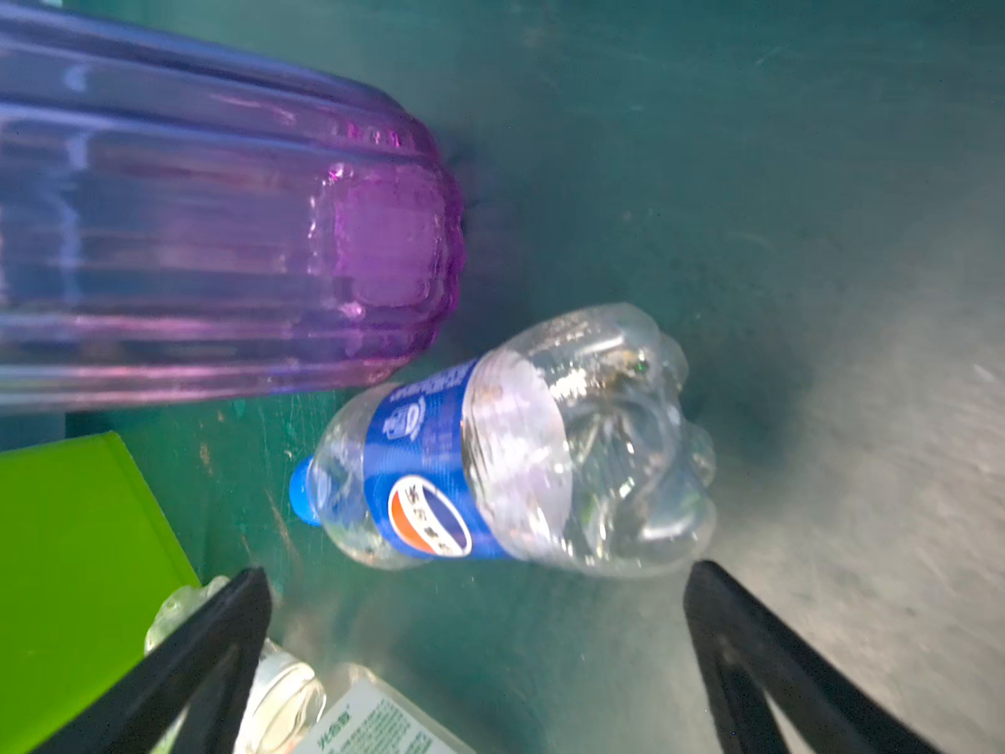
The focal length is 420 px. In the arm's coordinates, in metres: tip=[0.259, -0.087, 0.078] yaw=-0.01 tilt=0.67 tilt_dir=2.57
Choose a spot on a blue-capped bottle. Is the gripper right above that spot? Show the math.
Blue-capped bottle: at (538, 457)
Going straight down, the gripper lands at: (493, 550)
Gap right in the picture: about 0.012 m
Gap up in the picture: about 0.026 m
Picture right, in the arm's axes = (cos(yaw), sin(yaw)) = (cos(-0.01), sin(-0.01)) = (1.000, -0.010)
Picture up, in the arm's axes = (-sin(yaw), cos(yaw)) = (0.010, 1.000)
Move = gap right * picture right + gap up * picture up = 0.012 * (1.000, -0.010) + 0.026 * (0.010, 1.000) = (0.012, 0.026) m
New position = tip + move = (0.259, -0.087) + (0.012, 0.026) = (0.271, -0.061) m
Distance to move = sqrt(0.012^2 + 0.026^2) = 0.029 m
Lined up (within 0.02 m)? 0.029 >= 0.02, so no
